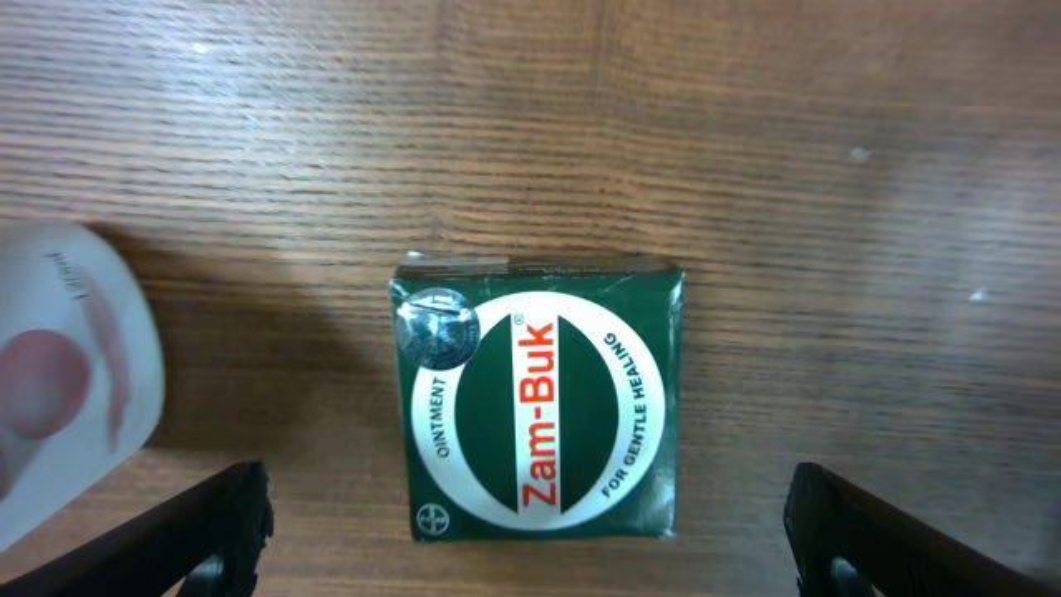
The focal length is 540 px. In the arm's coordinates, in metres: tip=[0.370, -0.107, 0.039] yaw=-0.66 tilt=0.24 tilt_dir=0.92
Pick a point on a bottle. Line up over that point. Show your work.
Bottle: at (83, 387)
Spot straight below the gripper: (528, 431)
Offset right in the picture ~ -0.094 m
Offset up in the picture ~ 0.010 m
Picture right, in the arm's axes = (cos(yaw), sin(yaw)) = (cos(-0.66), sin(-0.66)) = (0.790, -0.613)
Picture up, in the arm's axes = (-sin(yaw), cos(yaw)) = (0.613, 0.790)
Move = offset right * picture right + offset up * picture up = -0.094 * (0.790, -0.613) + 0.010 * (0.613, 0.790) = (-0.068, 0.066) m
Target = tip + move = (0.370, -0.107) + (-0.068, 0.066) = (0.302, -0.041) m
Length of the move = sqrt((-0.068)**2 + 0.066**2) = 0.095 m
Lined up to begin with (within 0.02 m)? 0.095 >= 0.02, so no
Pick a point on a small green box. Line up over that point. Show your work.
Small green box: at (539, 340)
Spot straight below the gripper: (528, 431)
Offset right in the picture ~ 0.002 m
Offset up in the picture ~ 0.020 m
Picture right, in the arm's axes = (cos(yaw), sin(yaw)) = (cos(-0.66), sin(-0.66)) = (0.790, -0.613)
Picture up, in the arm's axes = (-sin(yaw), cos(yaw)) = (0.613, 0.790)
Move = offset right * picture right + offset up * picture up = 0.002 * (0.790, -0.613) + 0.020 * (0.613, 0.790) = (0.014, 0.015) m
Target = tip + move = (0.370, -0.107) + (0.014, 0.015) = (0.384, -0.092) m
Length of the move = sqrt(0.014**2 + 0.015**2) = 0.021 m
Lined up to begin with (within 0.02 m)? 0.021 >= 0.02, so no
